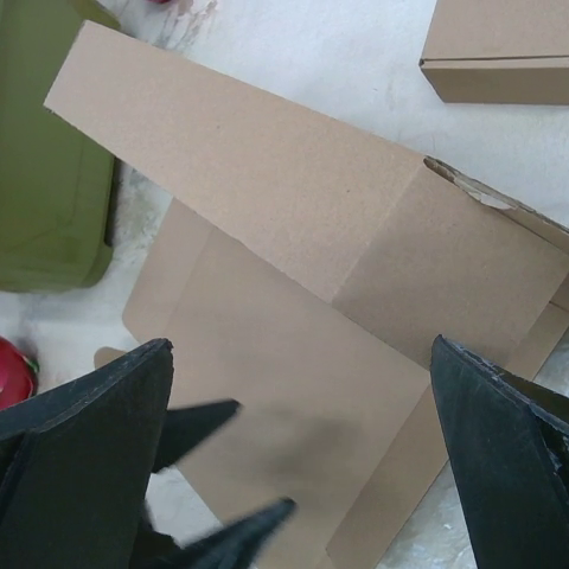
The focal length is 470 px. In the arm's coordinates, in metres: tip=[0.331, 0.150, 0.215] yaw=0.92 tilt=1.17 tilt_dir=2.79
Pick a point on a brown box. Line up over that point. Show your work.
Brown box: pixel (492, 50)
Where the gripper would land: (468, 368)
Error right in the picture ≈ 0.042 m
Error up in the picture ≈ 0.183 m
Picture right, in the arm's axes = (cos(yaw), sin(yaw)) = (cos(0.92), sin(0.92)) = (0.606, 0.796)
Picture up, in the arm's axes = (-sin(yaw), cos(yaw)) = (-0.796, 0.606)
Move = error right * picture right + error up * picture up = 0.042 * (0.606, 0.796) + 0.183 * (-0.796, 0.606) = (-0.120, 0.144) m
Target = tip + move = (0.331, 0.150) + (-0.120, 0.144) = (0.211, 0.294) m
Length of the move = sqrt((-0.120)^2 + 0.144^2) = 0.187 m
Lined up to begin with (within 0.02 m)? 0.187 >= 0.02, so no
